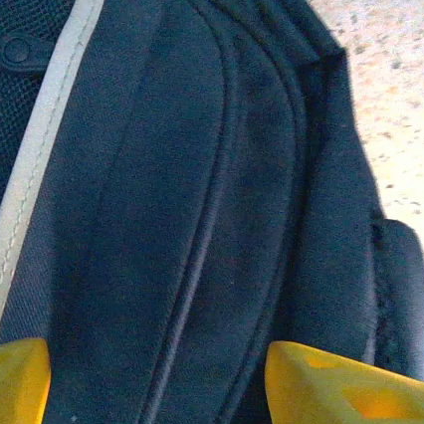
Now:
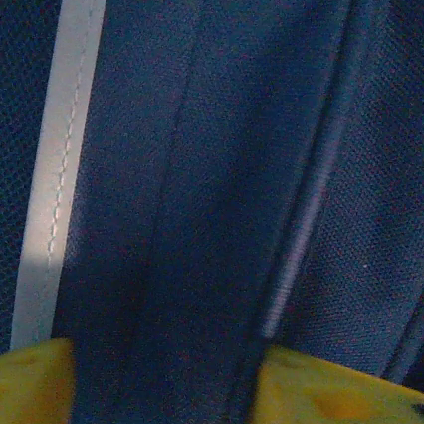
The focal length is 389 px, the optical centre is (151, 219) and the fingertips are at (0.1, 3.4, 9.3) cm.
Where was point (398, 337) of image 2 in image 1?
[250, 338]
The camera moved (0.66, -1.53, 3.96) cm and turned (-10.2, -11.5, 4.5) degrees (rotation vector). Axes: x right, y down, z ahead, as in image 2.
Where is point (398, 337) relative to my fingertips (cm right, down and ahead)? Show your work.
Same point in image 1: (250, 338)
Lens distortion: small
With the camera's turn undone = (250, 338) rotated by (10.2, 11.5, -4.5) degrees = (340, 260)
Disparity in y = 260 - 337 = -77 px
Pixels from centre = 260 - 219 = 41 px
Depth = (focal length × move down - pixels from centre × move ahead) / disparity = (389 × (-1.53) - 41 × 3.96) / (-77) = (-595.17 - 162.36) / (-77) = -757.53 / (-77) = 9.8 cm
Right of the camera = (x - centre x) × depth / focal length = (398 - 151) × 9.8 / 389 = 6.2 cm
Down from the camera = (y - centre y) × depth / focal length = (337 - 219) × 9.8 / 389 = 3.0 cm
From the fingertips = (right, down, depth) - fingertips = (6.2, 3.0, 9.8) - (0.1, 3.4, 9.3) = (6.1, -0.4, 0.5) cm
Between the fingers? no
